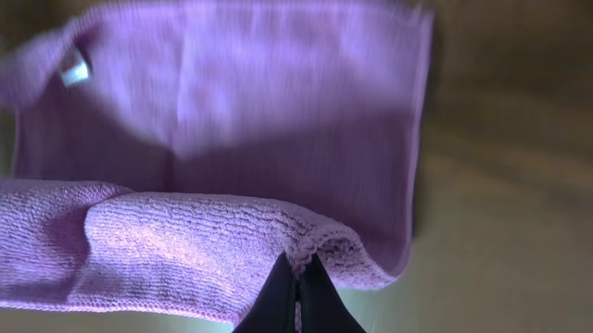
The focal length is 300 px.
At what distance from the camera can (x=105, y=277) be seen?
16.1cm

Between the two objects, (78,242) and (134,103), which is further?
(134,103)

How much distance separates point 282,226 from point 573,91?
15.2cm

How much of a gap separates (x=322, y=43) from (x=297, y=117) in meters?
0.044

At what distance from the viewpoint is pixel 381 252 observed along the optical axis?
0.553 feet

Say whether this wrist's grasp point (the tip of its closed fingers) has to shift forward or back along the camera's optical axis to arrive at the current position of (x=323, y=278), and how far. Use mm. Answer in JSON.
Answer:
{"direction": "back", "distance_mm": 19}

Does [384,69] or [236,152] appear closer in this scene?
[384,69]

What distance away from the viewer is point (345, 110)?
171 millimetres

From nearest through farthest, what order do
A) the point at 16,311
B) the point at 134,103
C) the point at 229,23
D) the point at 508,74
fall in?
the point at 508,74
the point at 229,23
the point at 134,103
the point at 16,311

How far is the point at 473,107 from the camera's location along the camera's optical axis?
154 millimetres

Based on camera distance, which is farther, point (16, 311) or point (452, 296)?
point (16, 311)

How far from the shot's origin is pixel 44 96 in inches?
8.55

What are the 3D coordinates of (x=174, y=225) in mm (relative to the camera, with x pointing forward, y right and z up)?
(141, -56, -28)

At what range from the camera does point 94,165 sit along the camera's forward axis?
213mm

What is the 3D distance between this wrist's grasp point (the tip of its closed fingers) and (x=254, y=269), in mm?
42

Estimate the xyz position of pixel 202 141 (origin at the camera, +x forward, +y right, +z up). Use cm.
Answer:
(19.4, -5.9, 1.5)

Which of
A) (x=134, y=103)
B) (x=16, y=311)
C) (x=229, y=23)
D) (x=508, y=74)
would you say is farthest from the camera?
(x=16, y=311)

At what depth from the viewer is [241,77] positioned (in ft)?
0.601

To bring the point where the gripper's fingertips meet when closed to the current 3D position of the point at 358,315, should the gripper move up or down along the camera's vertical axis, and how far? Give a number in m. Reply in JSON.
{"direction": "down", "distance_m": 0.056}

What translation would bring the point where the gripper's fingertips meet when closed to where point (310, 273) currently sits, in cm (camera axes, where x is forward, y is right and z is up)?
(-1.6, 0.5, 0.6)

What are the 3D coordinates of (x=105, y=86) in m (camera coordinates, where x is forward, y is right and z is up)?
(0.207, -0.131, 0.055)

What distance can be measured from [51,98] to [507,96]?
292 millimetres

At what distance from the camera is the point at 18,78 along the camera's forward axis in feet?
0.708

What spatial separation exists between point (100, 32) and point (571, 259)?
1.018ft

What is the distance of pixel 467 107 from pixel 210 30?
15.4 cm

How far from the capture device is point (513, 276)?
0.511 ft

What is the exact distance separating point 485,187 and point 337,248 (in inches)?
3.60
